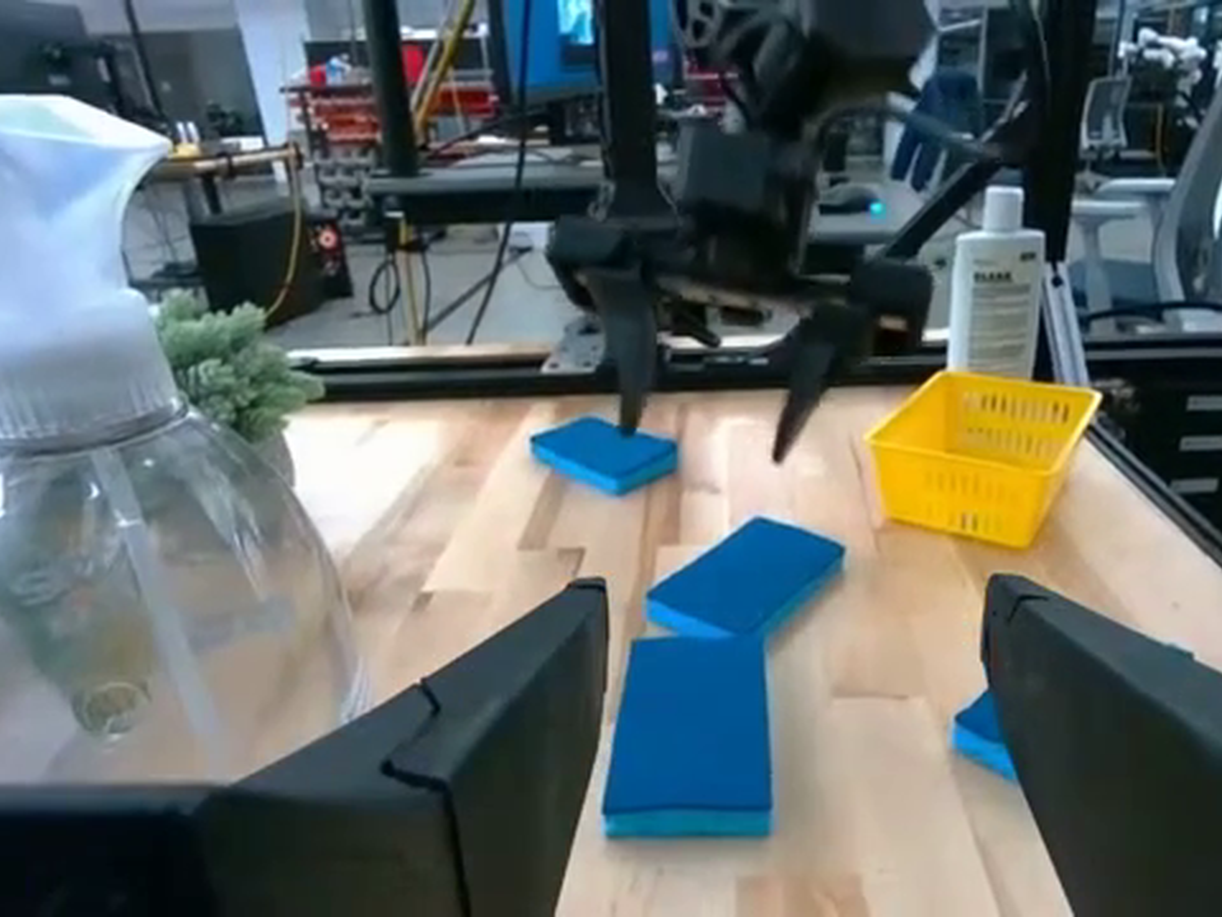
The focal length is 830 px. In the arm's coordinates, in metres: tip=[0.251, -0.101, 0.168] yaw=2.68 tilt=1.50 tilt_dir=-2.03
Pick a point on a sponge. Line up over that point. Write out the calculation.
Sponge: pixel (731, 597)
Going straight down, the gripper lands: below the picture
Error right in the picture: about -0.010 m
Error up in the picture: about 0.276 m
Picture right, in the arm's axes = (cos(yaw), sin(yaw)) = (cos(2.68), sin(2.68)) = (-0.895, 0.445)
Picture up, in the arm's axes = (-sin(yaw), cos(yaw)) = (-0.445, -0.895)
Move = error right * picture right + error up * picture up = -0.010 * (-0.895, 0.445) + 0.276 * (-0.445, -0.895) = (-0.114, -0.251) m
New position = tip + move = (0.251, -0.101) + (-0.114, -0.251) = (0.137, -0.352) m
Distance to move = sqrt((-0.114)^2 + (-0.251)^2) = 0.276 m
Lined up before moving (within 0.02 m)? 0.276 >= 0.02, so no
